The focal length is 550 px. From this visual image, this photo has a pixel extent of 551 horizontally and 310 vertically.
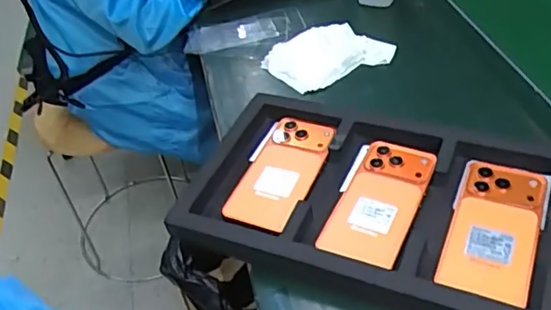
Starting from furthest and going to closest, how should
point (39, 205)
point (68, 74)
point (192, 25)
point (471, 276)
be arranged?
point (39, 205)
point (68, 74)
point (192, 25)
point (471, 276)

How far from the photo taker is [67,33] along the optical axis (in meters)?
0.996

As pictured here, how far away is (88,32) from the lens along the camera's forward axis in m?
0.975

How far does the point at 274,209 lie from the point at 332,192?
0.208 feet

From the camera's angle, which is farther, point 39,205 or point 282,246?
point 39,205

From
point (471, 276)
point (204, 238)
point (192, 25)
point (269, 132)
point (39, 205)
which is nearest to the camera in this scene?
point (471, 276)

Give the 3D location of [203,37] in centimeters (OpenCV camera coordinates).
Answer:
(-11.2, -18.2, 85.7)

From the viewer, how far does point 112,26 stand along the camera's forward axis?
2.919ft

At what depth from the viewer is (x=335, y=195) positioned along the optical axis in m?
0.577

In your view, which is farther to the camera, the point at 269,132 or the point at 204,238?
the point at 269,132

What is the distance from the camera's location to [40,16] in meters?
1.015

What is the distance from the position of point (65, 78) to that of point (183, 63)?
0.223m

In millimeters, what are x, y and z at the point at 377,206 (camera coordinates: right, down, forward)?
(102, 52, 554)

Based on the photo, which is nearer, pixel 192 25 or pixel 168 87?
pixel 192 25

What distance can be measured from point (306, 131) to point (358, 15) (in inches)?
13.08

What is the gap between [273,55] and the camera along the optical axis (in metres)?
0.787

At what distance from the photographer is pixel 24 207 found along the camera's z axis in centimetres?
174.3

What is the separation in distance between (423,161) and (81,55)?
2.232 ft

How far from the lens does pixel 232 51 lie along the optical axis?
82.8cm

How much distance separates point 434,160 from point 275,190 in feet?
0.565

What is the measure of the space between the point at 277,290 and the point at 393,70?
1.241ft

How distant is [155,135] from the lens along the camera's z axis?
1.101m

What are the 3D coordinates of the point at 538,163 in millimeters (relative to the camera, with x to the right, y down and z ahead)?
(269, 8, 566)
